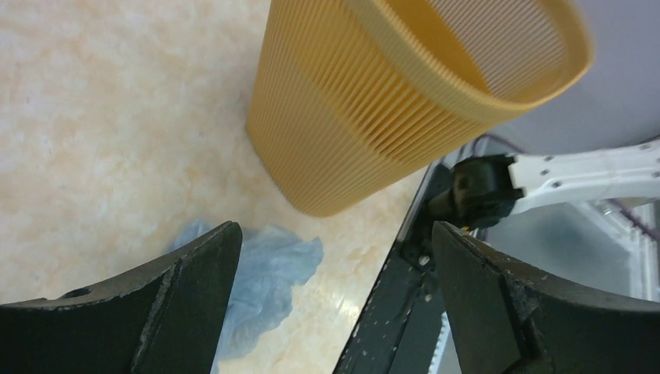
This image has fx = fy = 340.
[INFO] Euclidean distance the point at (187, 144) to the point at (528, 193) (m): 0.422
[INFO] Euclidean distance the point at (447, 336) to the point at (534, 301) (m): 0.449
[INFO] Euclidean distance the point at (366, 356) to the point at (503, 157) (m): 0.301
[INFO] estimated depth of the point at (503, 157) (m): 0.421
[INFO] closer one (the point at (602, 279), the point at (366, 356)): point at (366, 356)
